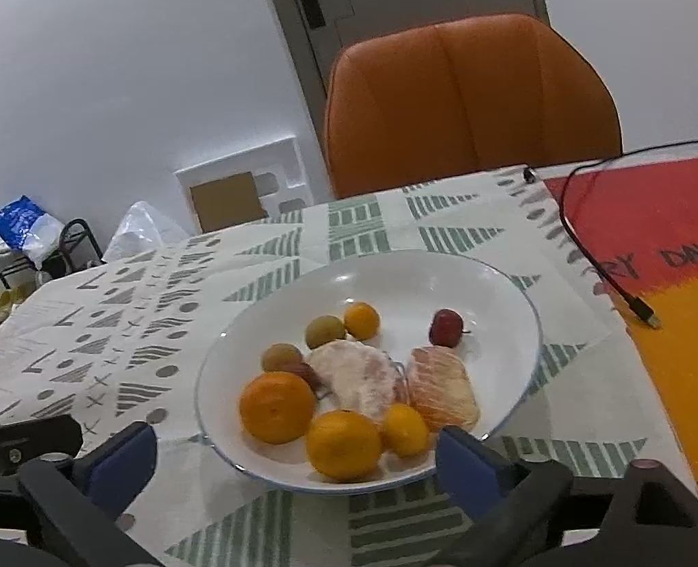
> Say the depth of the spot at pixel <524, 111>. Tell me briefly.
Approximately 75.9 cm.
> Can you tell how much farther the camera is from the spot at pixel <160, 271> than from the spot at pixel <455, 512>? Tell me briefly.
I'd say 32.7 cm.
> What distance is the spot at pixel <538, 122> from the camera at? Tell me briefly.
It's 75.7 cm away.
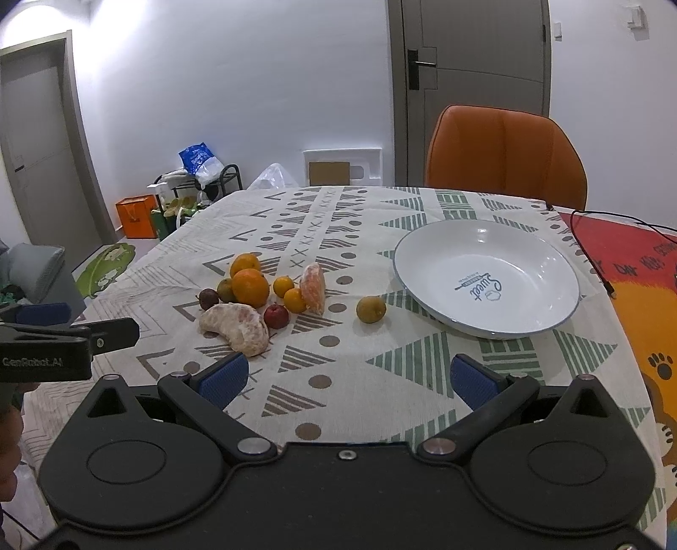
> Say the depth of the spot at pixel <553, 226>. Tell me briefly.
Approximately 43.1 cm.
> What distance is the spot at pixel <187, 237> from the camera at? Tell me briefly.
It's 49.4 cm away.
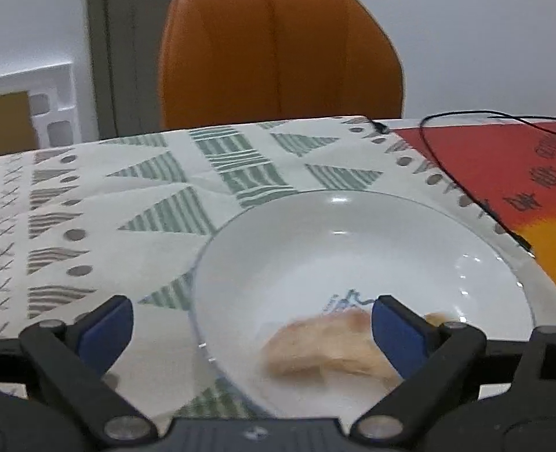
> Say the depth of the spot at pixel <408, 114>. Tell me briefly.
Approximately 121.8 cm.
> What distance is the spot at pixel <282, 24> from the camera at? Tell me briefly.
It's 72.6 cm away.
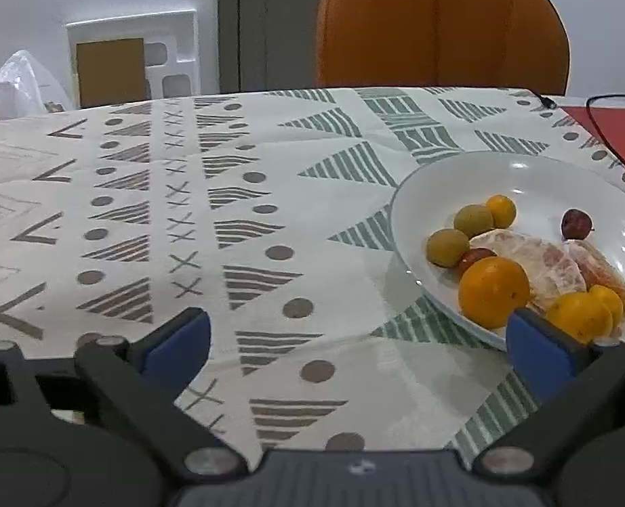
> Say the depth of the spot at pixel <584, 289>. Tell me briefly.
Approximately 28.1 cm.
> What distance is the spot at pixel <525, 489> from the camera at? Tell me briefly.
It's 5.4 cm away.
